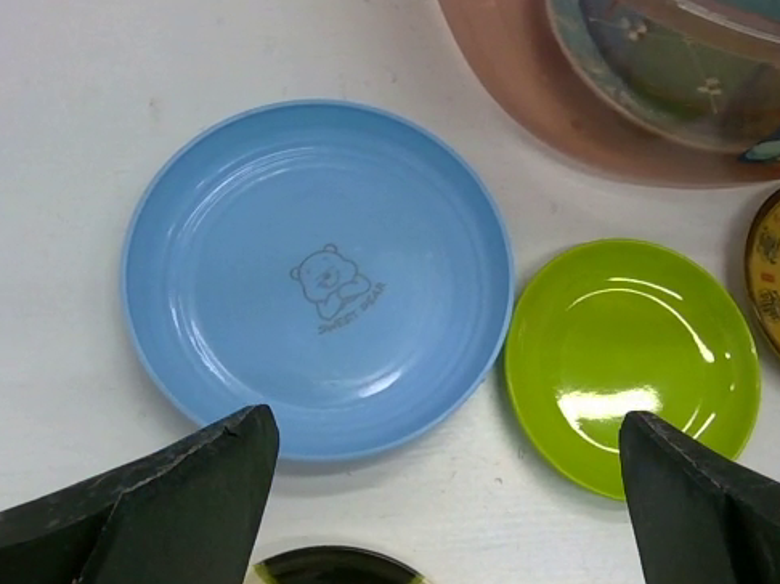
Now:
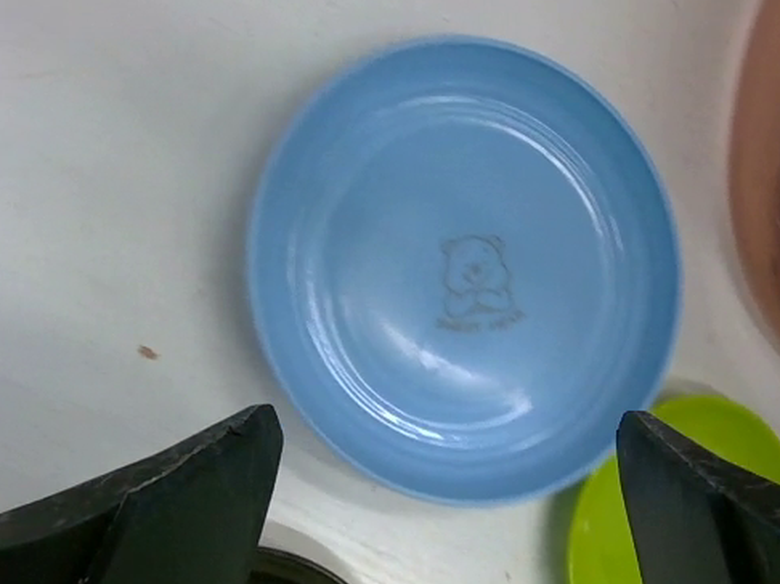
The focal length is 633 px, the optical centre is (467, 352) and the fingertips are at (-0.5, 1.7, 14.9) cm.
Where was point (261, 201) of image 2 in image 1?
[132, 317]
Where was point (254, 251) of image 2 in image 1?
[145, 352]
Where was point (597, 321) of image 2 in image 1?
[445, 253]
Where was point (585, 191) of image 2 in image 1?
[378, 172]
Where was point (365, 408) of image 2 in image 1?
[299, 418]
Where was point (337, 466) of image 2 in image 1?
[312, 472]
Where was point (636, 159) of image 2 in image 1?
[399, 128]
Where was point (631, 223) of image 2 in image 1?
[427, 171]
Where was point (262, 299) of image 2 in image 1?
[160, 376]
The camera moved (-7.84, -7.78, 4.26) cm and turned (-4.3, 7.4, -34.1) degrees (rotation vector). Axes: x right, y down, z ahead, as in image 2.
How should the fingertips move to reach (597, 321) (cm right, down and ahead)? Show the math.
In image 1: (445, 253)
Lens distortion: small
Corrected for the turn = (445, 253) rotated by (4.3, -7.4, 34.1) degrees = (441, 186)
Disparity in x = 441 - 597 = -156 px
Pixels from centre = 441 - 467 = -26 px
Depth = (focal length · move right - pixels from centre · move ahead) / disparity = (633 · (-7.84) - (-26) · 4.26) / (-156) = (-4962.72 - (-110.76)) / (-156) = -4851.96 / (-156) = 31.1 cm
Right of the camera = (x - centre x) · depth / focal length = (597 - 467) · 31.1 / 633 = 6.4 cm
Down from the camera = (y - centre y) · depth / focal length = (321 - 352) · 31.1 / 633 = -1.5 cm
Offset = (right, down, depth) - fingertips = (6.4, -1.5, 31.1) - (-0.5, 1.7, 14.9) = (6.9, -3.2, 16.2) cm
Between the fingers? no
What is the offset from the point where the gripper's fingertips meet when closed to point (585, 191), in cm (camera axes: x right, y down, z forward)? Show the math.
In image 1: (378, 172)
Lens distortion: small
Corrected for the turn = (378, 172) rotated by (4.3, -7.4, 34.1) degrees = (431, 75)
Disparity in x = 431 - 585 = -154 px
Pixels from centre = 431 - 467 = -36 px
Depth = (focal length · move right - pixels from centre · move ahead) / disparity = (633 · (-7.84) - (-36) · 4.26) / (-154) = (-4962.72 - (-153.36)) / (-154) = -4809.36 / (-154) = 31.2 cm
Right of the camera = (x - centre x) · depth / focal length = (585 - 467) · 31.2 / 633 = 5.8 cm
Down from the camera = (y - centre y) · depth / focal length = (191 - 352) · 31.2 / 633 = -7.9 cm
Offset = (right, down, depth) - fingertips = (5.8, -7.9, 31.2) - (-0.5, 1.7, 14.9) = (6.3, -9.6, 16.3) cm
Between the fingers? no
